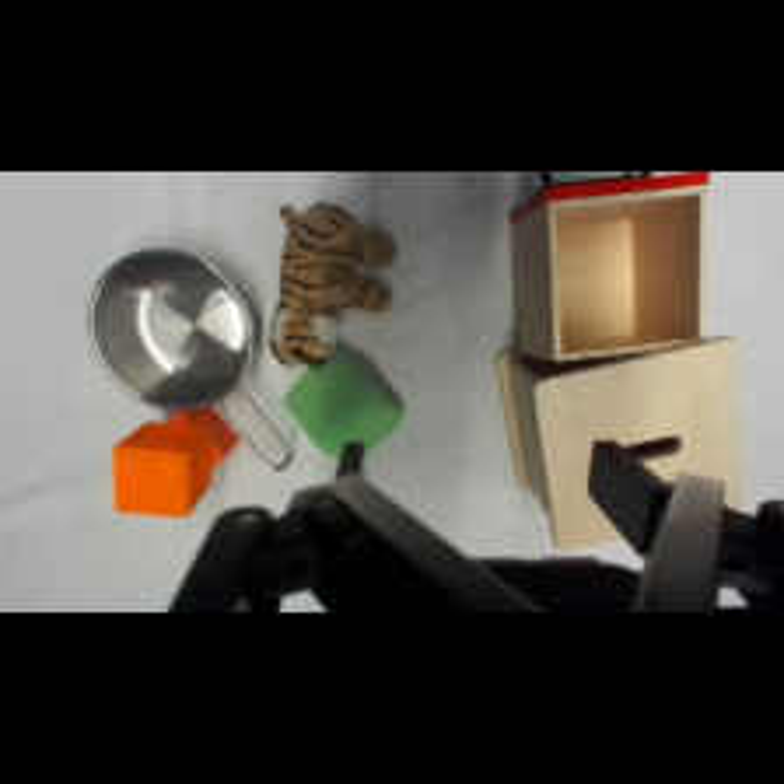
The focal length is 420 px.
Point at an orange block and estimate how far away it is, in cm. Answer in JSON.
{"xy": [166, 470], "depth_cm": 33.1}
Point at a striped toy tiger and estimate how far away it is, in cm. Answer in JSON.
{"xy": [327, 271], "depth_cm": 33.0}
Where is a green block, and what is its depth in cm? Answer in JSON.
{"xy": [341, 400], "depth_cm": 38.5}
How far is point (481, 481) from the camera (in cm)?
45.6
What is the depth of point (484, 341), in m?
0.415
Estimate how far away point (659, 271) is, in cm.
35.4
